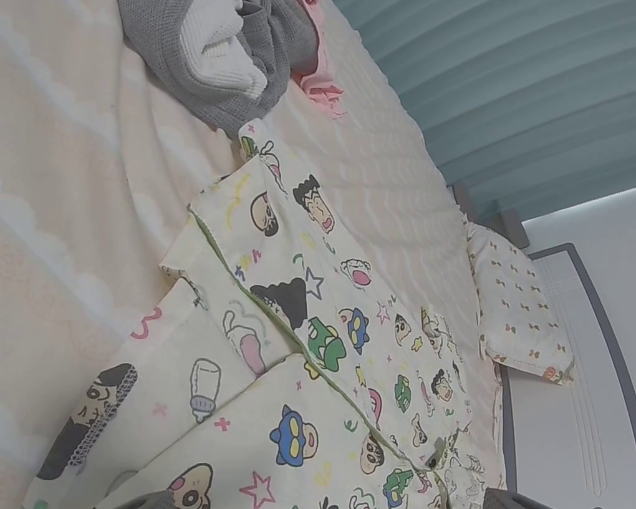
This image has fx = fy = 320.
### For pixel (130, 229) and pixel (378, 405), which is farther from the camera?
pixel (378, 405)

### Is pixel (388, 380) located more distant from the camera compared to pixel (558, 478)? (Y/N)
N

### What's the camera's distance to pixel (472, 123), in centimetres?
139.5 cm

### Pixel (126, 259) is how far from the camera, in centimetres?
16.3 cm

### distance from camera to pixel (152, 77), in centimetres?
24.0 cm

